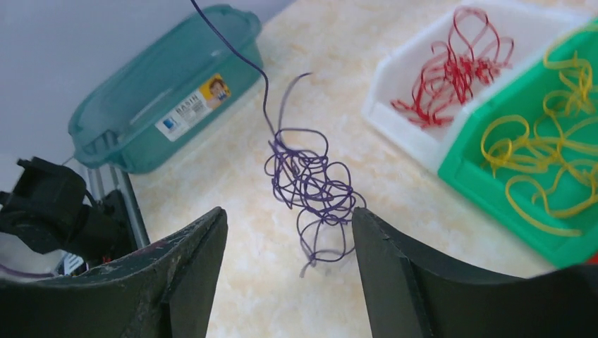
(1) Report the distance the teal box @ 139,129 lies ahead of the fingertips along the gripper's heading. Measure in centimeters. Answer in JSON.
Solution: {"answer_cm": 24.6}
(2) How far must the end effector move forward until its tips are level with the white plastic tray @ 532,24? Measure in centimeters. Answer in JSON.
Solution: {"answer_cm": 22.0}
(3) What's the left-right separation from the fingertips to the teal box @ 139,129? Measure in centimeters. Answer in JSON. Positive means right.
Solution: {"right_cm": -22.3}
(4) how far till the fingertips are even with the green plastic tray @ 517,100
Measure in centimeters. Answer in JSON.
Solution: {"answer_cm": 12.9}
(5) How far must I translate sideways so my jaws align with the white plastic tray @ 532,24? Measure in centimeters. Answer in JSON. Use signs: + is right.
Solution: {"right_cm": 23.4}
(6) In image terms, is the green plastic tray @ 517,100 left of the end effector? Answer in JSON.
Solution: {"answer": false}
